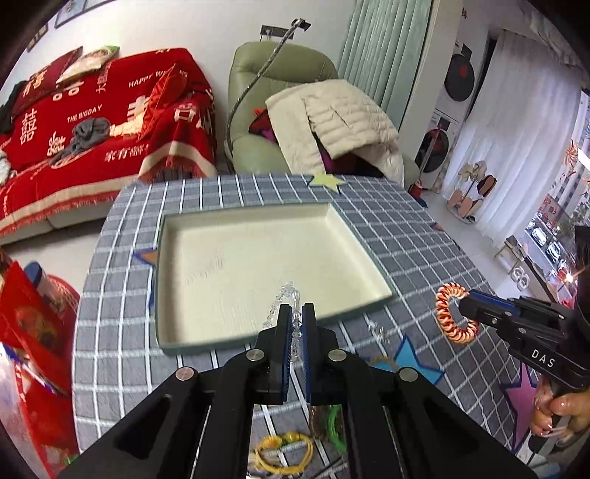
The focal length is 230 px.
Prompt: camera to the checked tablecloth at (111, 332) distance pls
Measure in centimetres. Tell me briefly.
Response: 21.5 cm or so.

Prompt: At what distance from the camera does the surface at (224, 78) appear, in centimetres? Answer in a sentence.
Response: It's about 120.4 cm away.

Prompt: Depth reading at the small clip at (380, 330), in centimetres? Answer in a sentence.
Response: It's roughly 30.5 cm from the lens.

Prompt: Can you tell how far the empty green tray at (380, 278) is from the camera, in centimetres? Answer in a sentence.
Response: The depth is 33.3 cm.

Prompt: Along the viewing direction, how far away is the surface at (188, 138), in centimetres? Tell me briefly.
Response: 77.8 cm from the camera.

